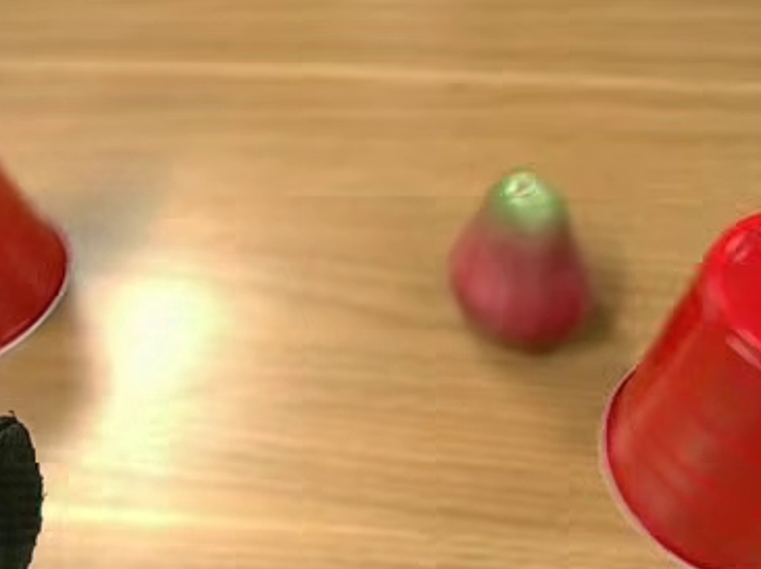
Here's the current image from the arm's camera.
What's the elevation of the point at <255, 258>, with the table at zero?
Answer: 0 mm
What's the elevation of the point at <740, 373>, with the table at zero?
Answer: 99 mm
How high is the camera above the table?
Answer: 312 mm
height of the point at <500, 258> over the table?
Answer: 56 mm
